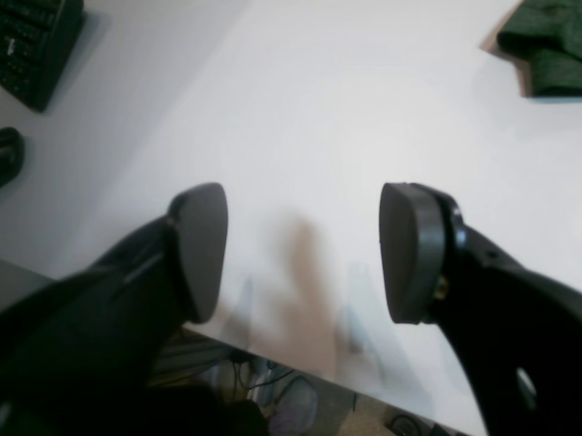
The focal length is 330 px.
What's the z-distance of the surface at (349, 211) from the camera?
1. 387 millimeters 2. 188 millimeters
Answer: 2
Give me the depth of the surface at (556, 296).
1. 55 millimeters 2. 26 millimeters
Answer: 1
I'm trying to figure out if the surface at (354, 253) or the surface at (88, 290) is closer to the camera. Which?
1. the surface at (88, 290) 2. the surface at (354, 253)
Answer: 1
What depth does the camera see the surface at (314, 241) at?
1. 123 millimeters 2. 193 millimeters 3. 475 millimeters 4. 303 millimeters
Answer: 2
Is the surface at (336, 314) nearer the camera than the surface at (230, 99) is?
1. No 2. Yes
Answer: 2
What is the direct line distance between the surface at (354, 253) and the surface at (336, 314)?
1. 71 millimeters 2. 35 millimeters
Answer: 2
